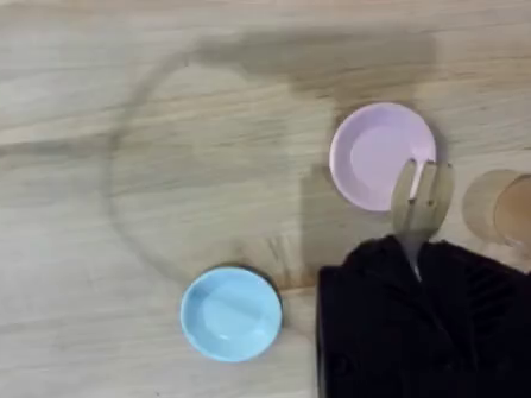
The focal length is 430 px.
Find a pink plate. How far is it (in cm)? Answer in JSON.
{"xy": [384, 137], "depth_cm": 32.3}
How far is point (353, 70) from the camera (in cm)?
31.6
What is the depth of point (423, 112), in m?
0.325
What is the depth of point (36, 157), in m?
0.317
